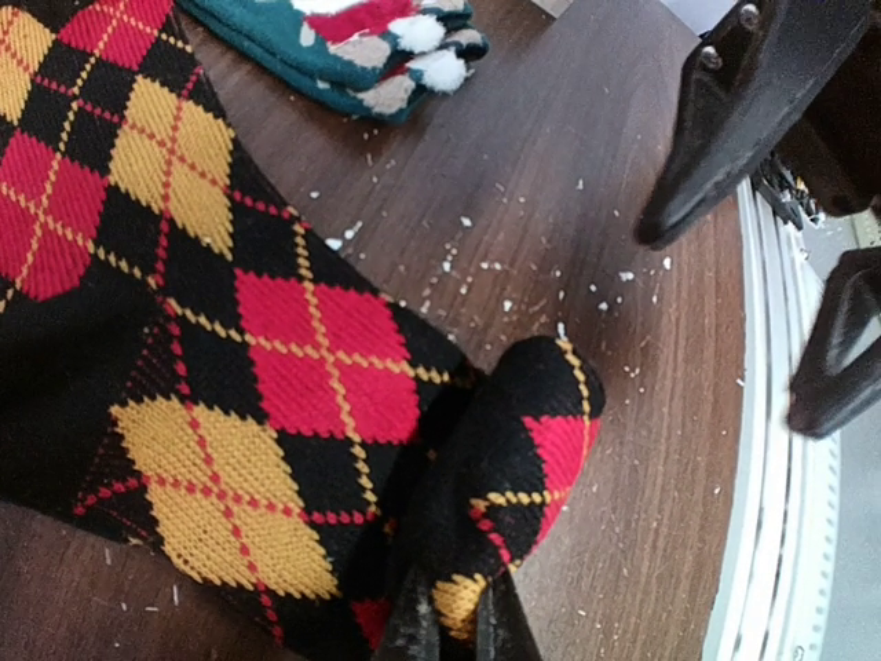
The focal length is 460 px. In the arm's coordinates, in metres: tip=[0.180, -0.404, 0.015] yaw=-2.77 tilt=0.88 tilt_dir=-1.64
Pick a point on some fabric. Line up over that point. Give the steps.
Fabric: pixel (222, 402)
Going straight down, the gripper lands at: (457, 579)
Error right in the picture ≈ -0.052 m
Error up in the picture ≈ 0.034 m
Picture right, in the arm's axes = (cos(yaw), sin(yaw)) = (cos(-2.77), sin(-2.77)) = (-0.932, -0.363)
Picture up, in the arm's axes = (-sin(yaw), cos(yaw)) = (0.363, -0.932)
Move = error right × picture right + error up × picture up = -0.052 × (-0.932, -0.363) + 0.034 × (0.363, -0.932) = (0.061, -0.013) m
Goal = tip + move = (0.180, -0.404) + (0.061, -0.013) = (0.241, -0.417) m
Length of the move = √(0.061² + (-0.013)²) = 0.062 m
Lined up before moving (within 0.02 m)? 0.062 ≥ 0.02, so no
